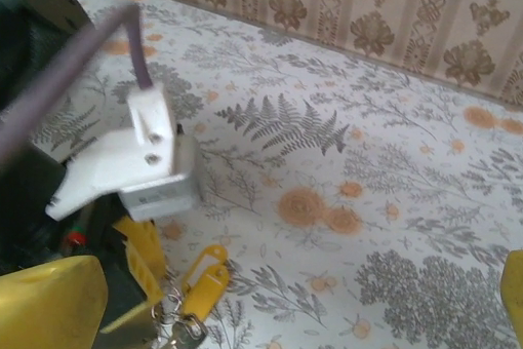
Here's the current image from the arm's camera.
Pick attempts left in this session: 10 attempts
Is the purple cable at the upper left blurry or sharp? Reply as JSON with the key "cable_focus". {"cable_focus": "blurry"}
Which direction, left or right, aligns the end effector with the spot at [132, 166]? left
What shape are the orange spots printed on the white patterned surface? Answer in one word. Round
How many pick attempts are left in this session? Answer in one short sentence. There are 10 attempts left in this session.
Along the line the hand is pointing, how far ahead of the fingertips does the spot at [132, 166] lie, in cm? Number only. 10.4
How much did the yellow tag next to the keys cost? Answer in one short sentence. The photo can't tell me what the yellow tag cost.
